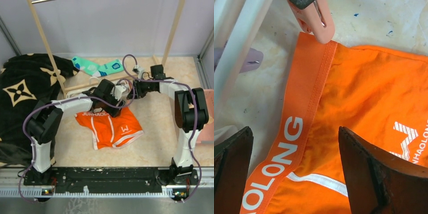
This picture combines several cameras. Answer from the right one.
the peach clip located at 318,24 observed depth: 11.0 cm
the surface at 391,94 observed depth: 18.2 cm
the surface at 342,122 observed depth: 17.8 cm
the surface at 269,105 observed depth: 16.2 cm
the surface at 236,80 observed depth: 15.2 cm
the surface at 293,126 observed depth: 16.5 cm
